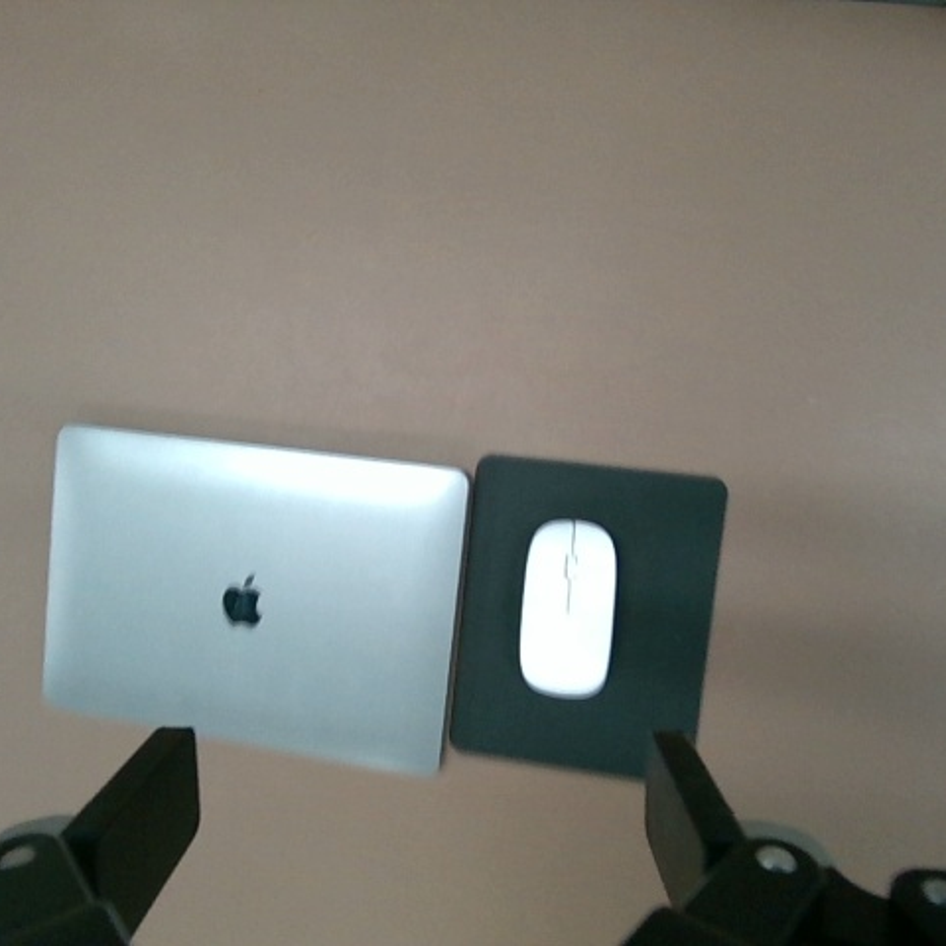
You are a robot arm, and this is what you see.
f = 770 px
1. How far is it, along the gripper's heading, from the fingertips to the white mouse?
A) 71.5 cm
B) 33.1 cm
B
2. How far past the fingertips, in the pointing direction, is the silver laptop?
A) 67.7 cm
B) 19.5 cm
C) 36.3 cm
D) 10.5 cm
C
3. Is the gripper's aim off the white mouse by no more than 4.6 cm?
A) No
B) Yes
A
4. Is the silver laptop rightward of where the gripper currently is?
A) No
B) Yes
A
